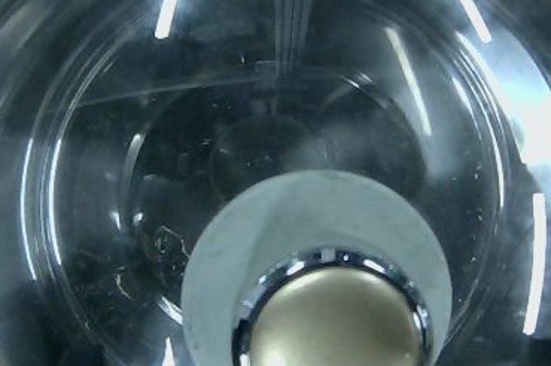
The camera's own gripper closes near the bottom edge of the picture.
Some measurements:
To face the pale round knob at column 334, row 353 head-on, the hand should translate 0.4 cm to the right and 0.8 cm up.
Looking through the camera, the pale round knob at column 334, row 353 is about 14.6 cm away.
